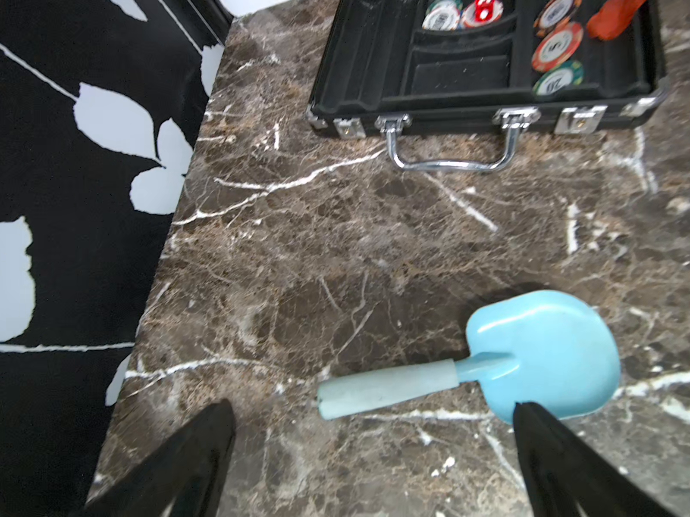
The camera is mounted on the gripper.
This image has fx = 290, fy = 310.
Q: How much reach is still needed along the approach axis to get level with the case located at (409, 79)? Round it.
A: 11 in forward.
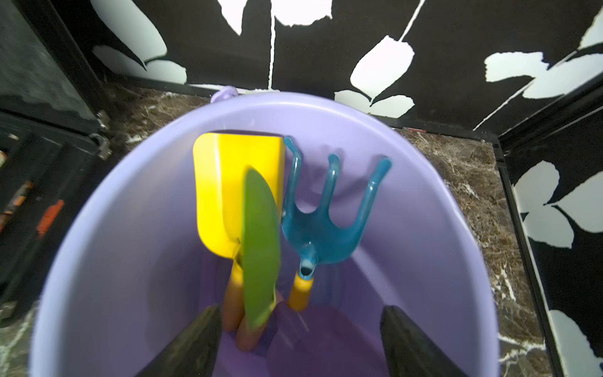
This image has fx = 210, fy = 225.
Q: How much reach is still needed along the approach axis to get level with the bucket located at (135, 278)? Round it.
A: 1 in forward.
